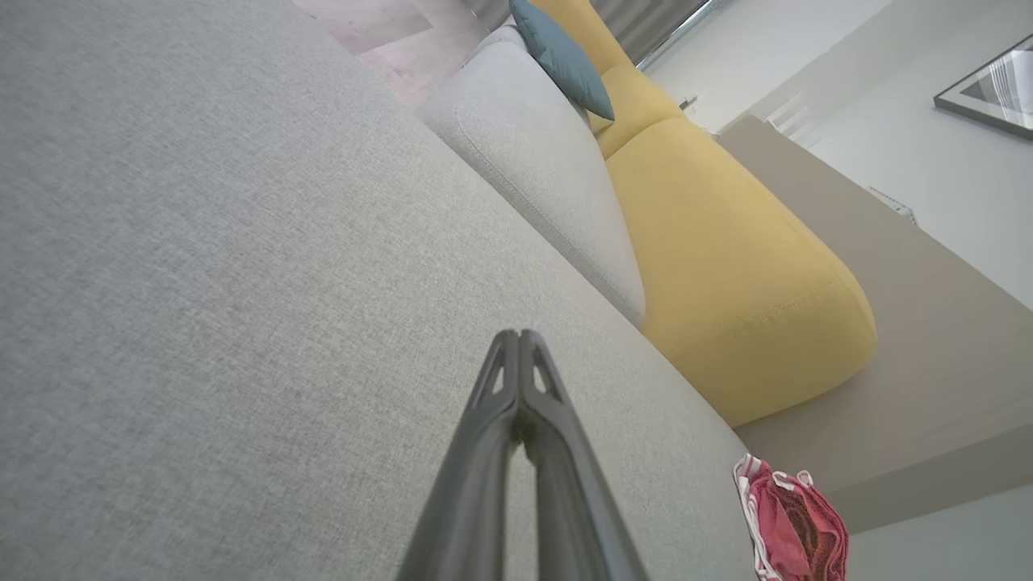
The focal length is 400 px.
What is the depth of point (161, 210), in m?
0.15
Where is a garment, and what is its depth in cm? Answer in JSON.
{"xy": [795, 524], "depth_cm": 43.2}
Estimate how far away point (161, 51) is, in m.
0.20
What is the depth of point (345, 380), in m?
0.18
